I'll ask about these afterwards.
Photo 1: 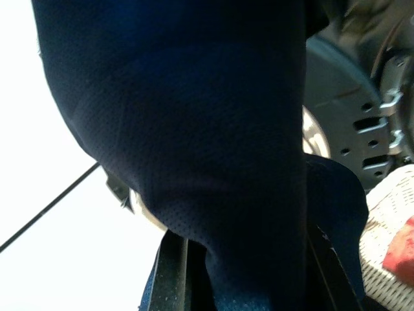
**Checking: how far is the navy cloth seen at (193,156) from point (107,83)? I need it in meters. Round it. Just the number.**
0.03

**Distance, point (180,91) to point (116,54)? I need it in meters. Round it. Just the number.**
0.02

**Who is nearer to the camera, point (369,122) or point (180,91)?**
point (180,91)

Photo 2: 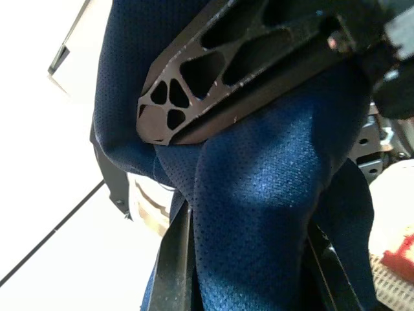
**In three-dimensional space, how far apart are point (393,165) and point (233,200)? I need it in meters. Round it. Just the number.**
0.34

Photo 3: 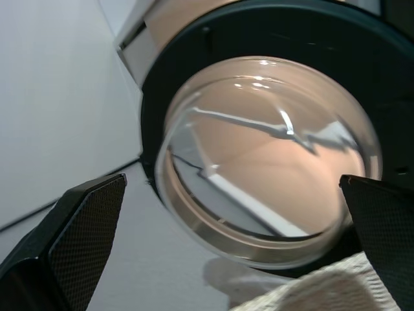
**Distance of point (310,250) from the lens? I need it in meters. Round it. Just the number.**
0.30

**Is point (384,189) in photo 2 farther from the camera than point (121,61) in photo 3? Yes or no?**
no

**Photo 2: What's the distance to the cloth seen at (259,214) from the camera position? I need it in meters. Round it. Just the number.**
0.06

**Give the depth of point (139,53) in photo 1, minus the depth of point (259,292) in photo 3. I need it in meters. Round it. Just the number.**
-0.61

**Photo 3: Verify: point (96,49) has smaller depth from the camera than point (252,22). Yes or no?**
no

